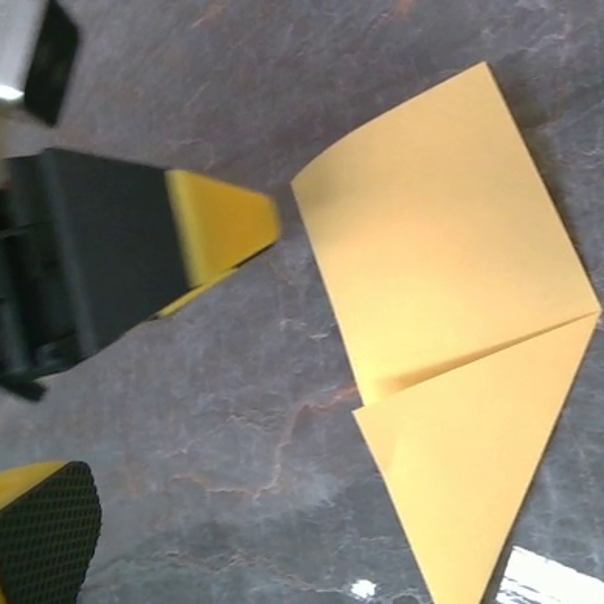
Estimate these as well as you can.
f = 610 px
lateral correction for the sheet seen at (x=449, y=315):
right
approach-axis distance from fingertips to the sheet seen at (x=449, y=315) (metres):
0.13
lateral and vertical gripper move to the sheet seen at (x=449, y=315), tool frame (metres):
0.02 right / 0.05 down
